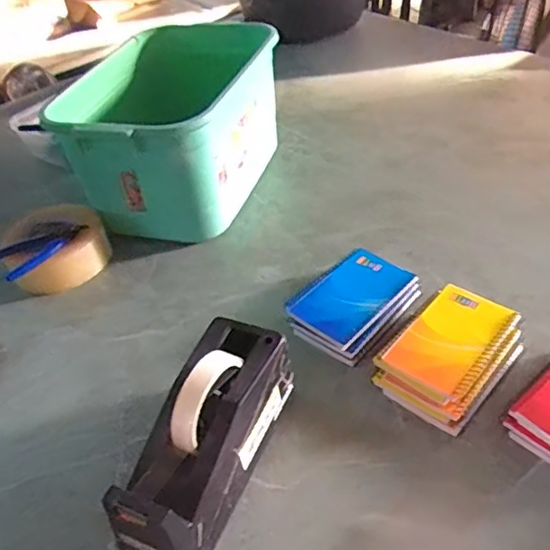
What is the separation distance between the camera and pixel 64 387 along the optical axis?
2.051 ft

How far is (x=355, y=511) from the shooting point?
0.489m

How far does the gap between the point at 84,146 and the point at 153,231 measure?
15.4 cm

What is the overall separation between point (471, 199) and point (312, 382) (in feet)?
1.117

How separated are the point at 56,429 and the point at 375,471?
331 mm

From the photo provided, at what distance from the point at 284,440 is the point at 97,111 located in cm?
62.9

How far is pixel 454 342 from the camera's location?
567 mm

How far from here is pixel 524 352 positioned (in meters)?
0.577

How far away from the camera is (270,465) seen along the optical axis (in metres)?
0.520

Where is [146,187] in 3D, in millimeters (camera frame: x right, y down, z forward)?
(-179, -122, 783)

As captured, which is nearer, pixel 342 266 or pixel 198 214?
pixel 342 266

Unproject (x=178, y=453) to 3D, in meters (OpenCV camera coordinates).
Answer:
(-0.079, 0.145, 0.458)

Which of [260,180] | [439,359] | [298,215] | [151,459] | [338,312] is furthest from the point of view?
[260,180]

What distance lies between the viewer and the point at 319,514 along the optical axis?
488 millimetres

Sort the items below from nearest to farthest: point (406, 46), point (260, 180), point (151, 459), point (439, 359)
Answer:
1. point (151, 459)
2. point (439, 359)
3. point (260, 180)
4. point (406, 46)

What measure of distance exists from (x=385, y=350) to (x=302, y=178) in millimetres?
398

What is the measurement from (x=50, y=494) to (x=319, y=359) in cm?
29.7

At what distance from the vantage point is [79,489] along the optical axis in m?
0.540

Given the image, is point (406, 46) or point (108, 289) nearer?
point (108, 289)

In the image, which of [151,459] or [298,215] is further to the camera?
[298,215]

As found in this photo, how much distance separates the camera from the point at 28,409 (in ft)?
2.030

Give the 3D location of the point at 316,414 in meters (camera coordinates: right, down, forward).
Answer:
(0.041, 0.137, 0.553)

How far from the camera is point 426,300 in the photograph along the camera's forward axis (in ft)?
2.140
